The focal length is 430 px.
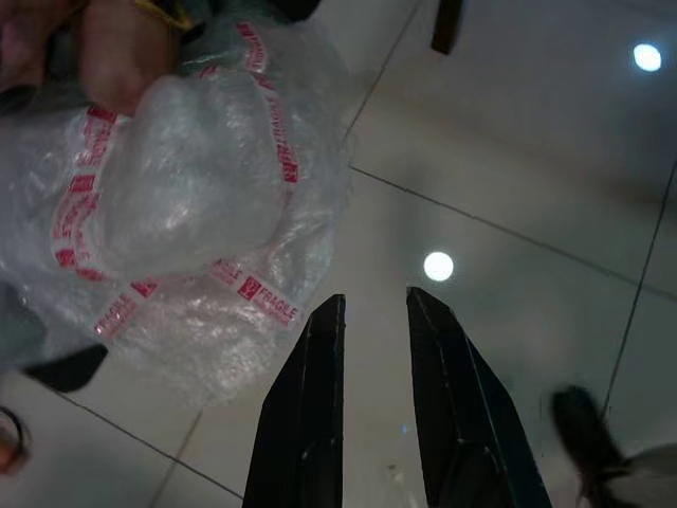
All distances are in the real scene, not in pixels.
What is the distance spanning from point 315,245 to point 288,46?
419 millimetres

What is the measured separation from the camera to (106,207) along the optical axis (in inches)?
21.81

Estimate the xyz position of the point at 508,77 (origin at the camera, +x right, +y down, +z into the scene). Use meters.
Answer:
(0.335, -0.355, 0.883)

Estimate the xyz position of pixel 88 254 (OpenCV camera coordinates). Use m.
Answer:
(-0.337, 0.004, 0.565)

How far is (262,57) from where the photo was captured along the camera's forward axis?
0.812 m

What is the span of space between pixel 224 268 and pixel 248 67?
0.375 metres

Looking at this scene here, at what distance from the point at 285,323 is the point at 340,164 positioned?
0.973 feet

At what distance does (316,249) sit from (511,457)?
2.206 ft

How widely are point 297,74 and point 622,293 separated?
2.282 ft

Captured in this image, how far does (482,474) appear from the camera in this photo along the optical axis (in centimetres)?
6.5

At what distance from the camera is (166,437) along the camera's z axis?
0.687 metres

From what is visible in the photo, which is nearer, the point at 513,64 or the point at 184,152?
the point at 184,152

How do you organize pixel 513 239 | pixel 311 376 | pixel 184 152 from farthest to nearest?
pixel 513 239
pixel 184 152
pixel 311 376

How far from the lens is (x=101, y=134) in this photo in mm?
589

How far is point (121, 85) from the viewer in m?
0.568

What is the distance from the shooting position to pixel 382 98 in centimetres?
86.0

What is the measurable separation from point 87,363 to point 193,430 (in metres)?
0.213

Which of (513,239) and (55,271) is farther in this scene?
(513,239)

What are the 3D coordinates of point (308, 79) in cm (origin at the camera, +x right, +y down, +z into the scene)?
(-6.9, -32.7, 82.5)

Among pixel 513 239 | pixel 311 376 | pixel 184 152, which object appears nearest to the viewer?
pixel 311 376

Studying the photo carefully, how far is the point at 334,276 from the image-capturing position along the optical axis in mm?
746

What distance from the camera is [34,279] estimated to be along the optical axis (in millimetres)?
599
